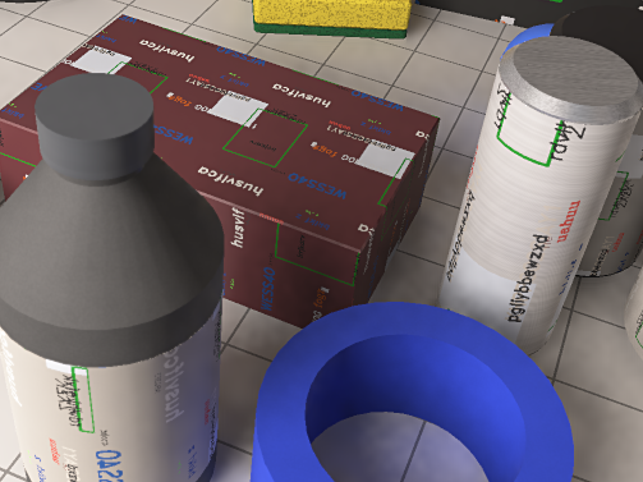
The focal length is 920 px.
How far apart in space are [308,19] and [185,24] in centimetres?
7.7

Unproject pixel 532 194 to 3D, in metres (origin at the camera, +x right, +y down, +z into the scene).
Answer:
(0.077, -0.017, 0.334)

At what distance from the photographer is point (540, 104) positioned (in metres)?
0.313

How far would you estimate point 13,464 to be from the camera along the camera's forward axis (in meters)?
0.342

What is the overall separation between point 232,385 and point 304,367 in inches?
2.40

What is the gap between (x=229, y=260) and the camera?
1.289ft

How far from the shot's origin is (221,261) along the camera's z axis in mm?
273

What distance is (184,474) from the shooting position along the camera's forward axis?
316 mm

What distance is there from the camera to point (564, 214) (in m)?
0.339

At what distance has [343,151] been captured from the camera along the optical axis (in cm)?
40.4

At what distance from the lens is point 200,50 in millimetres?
451

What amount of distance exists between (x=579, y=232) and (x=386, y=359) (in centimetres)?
8.8

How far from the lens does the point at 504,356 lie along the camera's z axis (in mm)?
339

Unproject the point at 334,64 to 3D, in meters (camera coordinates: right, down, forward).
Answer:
(0.008, -0.108, 0.559)

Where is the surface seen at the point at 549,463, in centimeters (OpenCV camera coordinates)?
(7.6, 7.4, 30.7)
